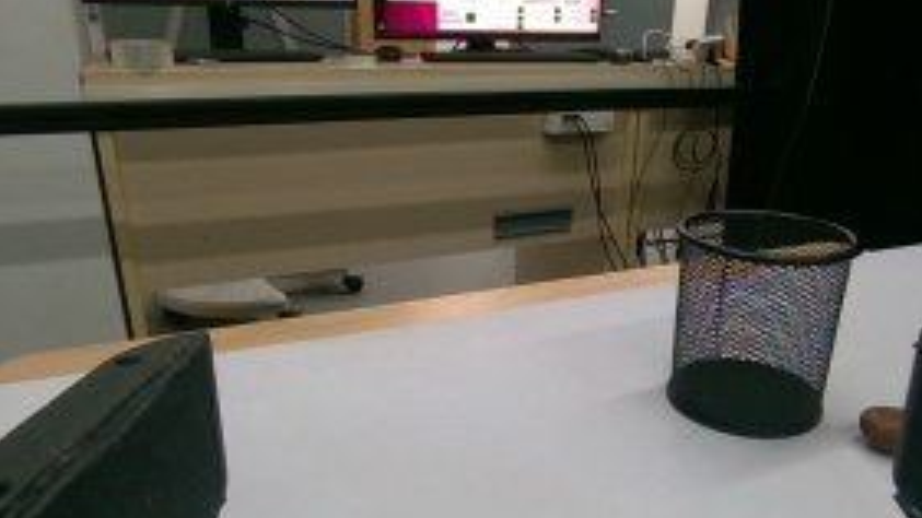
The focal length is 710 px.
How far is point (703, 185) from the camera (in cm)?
183.2
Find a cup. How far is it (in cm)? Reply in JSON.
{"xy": [766, 257], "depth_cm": 32.2}
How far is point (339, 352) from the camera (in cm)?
45.3
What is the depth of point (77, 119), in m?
0.989
